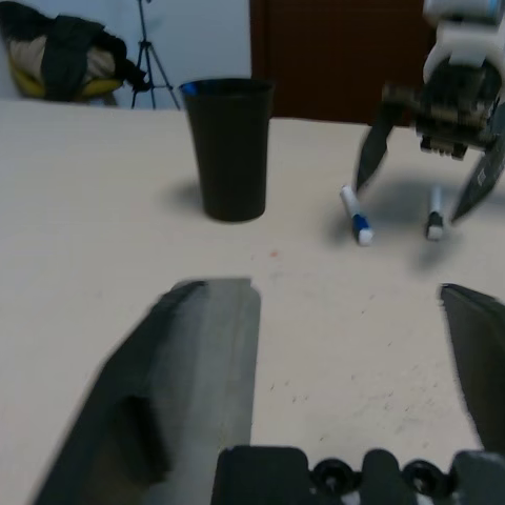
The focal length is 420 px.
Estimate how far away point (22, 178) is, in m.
0.473
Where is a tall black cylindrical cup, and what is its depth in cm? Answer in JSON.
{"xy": [228, 109], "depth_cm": 31.4}
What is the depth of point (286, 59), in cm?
201.0
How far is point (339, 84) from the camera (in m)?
2.017
